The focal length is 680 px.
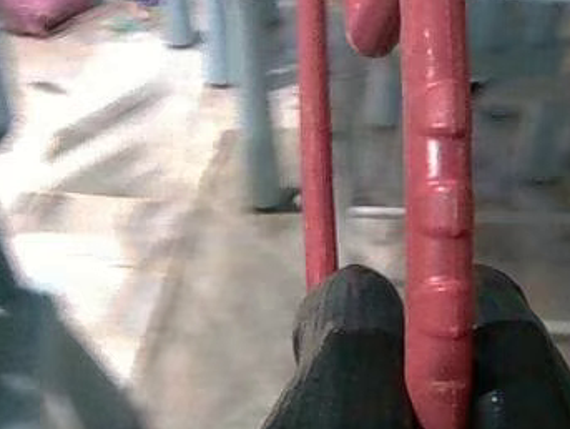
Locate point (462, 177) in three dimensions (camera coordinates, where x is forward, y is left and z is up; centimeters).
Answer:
(6.5, -1.8, 0.4)

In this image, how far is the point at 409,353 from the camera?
0.212 ft

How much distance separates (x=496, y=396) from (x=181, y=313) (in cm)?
108.0

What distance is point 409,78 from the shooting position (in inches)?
2.69

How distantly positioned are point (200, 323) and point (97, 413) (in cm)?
27.0

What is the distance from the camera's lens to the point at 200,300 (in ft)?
3.713

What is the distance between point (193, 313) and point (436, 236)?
107.1 cm

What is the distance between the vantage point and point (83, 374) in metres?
0.830

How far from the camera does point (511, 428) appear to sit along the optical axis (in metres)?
0.058

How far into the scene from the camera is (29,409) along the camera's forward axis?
2.199ft

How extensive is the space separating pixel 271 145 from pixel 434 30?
3.561 ft

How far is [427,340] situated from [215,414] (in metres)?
0.943

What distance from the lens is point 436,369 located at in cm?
6.3

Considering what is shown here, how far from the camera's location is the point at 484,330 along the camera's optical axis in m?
0.069

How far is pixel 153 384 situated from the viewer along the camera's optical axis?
1014 millimetres

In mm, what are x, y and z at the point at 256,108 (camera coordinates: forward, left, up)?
(1096, 43, 168)

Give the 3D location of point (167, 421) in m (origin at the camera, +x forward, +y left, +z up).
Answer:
(0.961, 0.166, -0.295)
